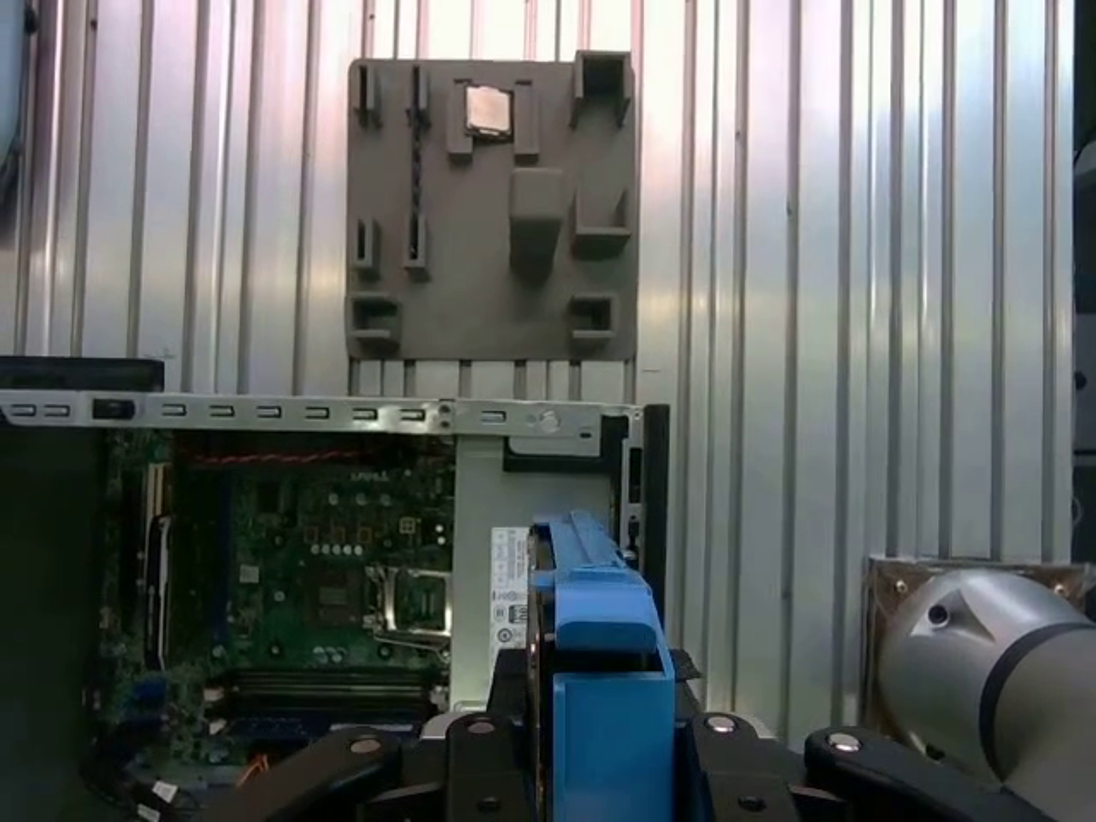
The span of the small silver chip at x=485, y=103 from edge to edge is 32 mm.
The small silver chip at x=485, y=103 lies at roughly 480 mm from the camera.
